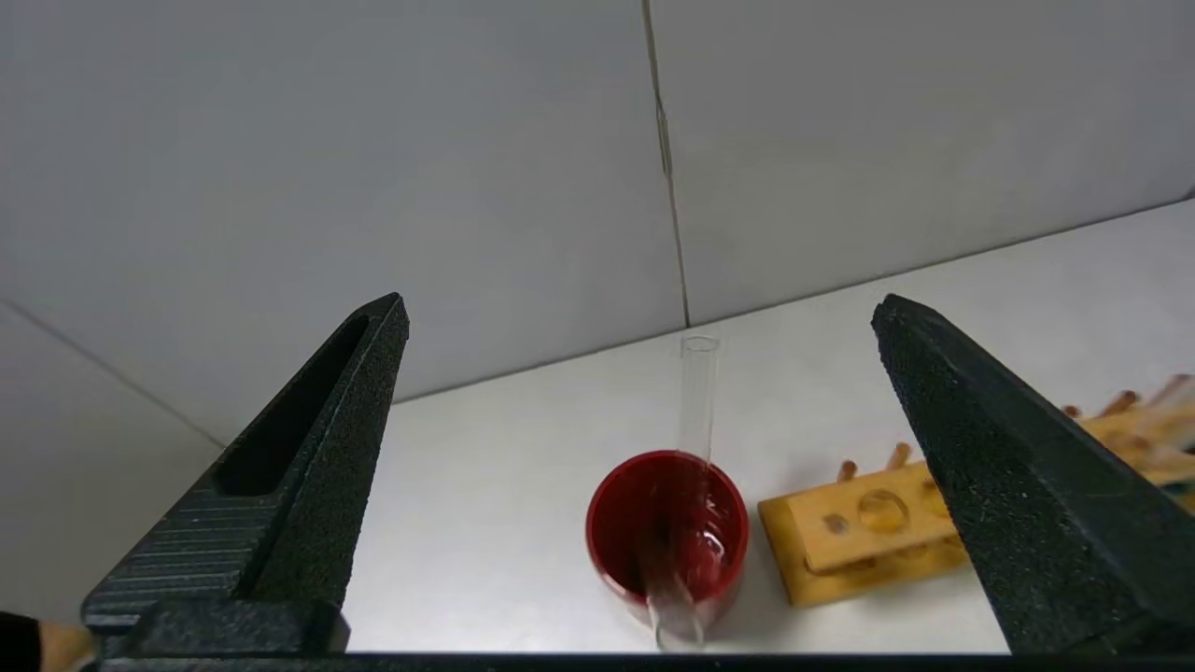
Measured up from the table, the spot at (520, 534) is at 0.0 centimeters.
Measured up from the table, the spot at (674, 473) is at 7.4 centimeters.
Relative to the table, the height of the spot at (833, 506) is 8.9 centimeters.
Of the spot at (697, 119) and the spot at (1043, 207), the spot at (1043, 207) is lower.
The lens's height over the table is 39.3 centimeters.
